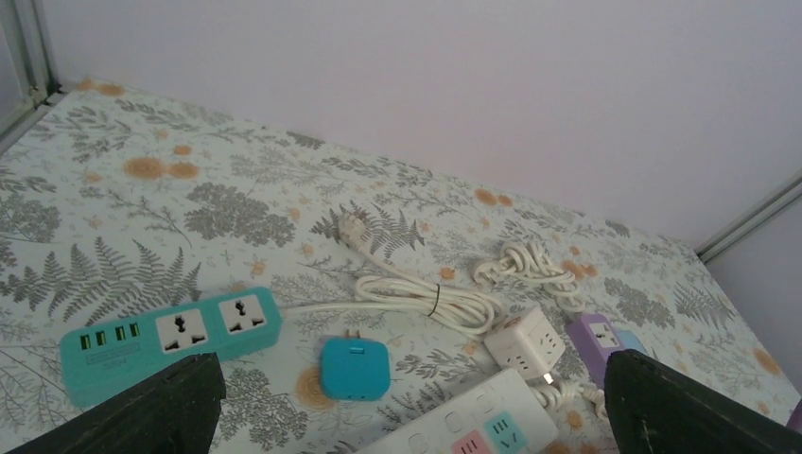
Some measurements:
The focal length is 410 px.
### Quick one: is the plug at pixel (x=525, y=344) under 1.8 in wide?
no

### Find the distance between the plug at pixel (x=525, y=344) and the camera.
roughly 16.6 in

### How far is the white power strip at pixel (x=491, y=421) away from the plug at pixel (x=525, y=344)?
roughly 3.3 in

